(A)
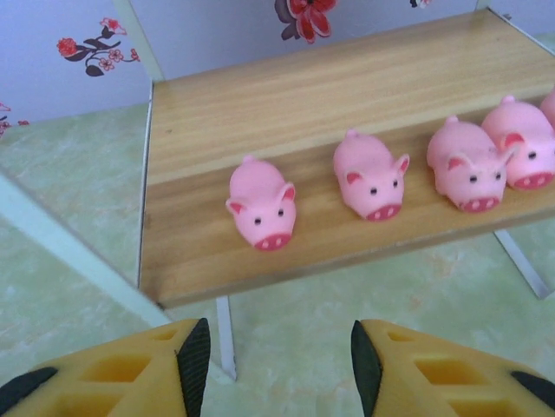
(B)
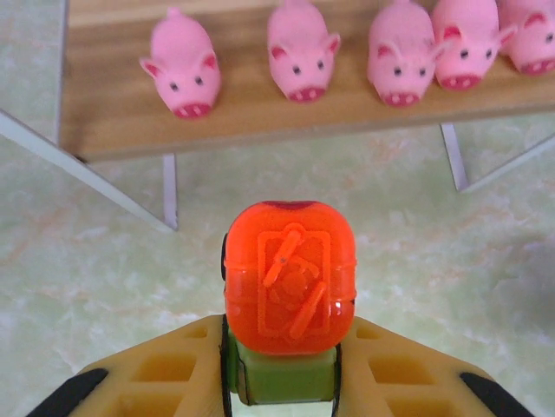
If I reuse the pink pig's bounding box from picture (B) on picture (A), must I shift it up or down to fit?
down

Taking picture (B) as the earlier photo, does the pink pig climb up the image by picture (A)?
no

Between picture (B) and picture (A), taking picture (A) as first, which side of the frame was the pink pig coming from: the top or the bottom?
the bottom

